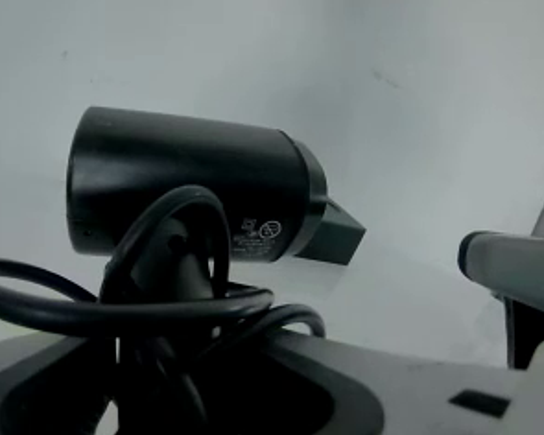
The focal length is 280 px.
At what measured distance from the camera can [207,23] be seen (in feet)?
1.228

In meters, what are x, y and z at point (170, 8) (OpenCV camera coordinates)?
(-0.134, -0.328, 0.344)

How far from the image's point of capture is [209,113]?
0.440 m

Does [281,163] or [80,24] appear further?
[80,24]

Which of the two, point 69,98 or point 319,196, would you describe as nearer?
point 319,196

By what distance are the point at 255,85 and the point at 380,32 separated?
0.269m

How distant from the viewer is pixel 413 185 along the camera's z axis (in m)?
0.661

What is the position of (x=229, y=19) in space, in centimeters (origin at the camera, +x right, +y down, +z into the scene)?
(-4.7, -31.5, 38.4)

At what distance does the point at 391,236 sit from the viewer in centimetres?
71.1

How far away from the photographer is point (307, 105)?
0.493 meters

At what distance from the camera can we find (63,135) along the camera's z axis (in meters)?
0.365

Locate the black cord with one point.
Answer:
(111, 293)

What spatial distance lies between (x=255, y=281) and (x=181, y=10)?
1.376 feet

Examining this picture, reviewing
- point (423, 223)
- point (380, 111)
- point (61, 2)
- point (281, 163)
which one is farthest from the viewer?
point (423, 223)

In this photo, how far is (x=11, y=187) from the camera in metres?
0.329

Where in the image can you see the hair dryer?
(192, 190)

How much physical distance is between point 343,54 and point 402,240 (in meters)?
0.467

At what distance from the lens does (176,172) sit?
0.106m

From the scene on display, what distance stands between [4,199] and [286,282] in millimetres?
447
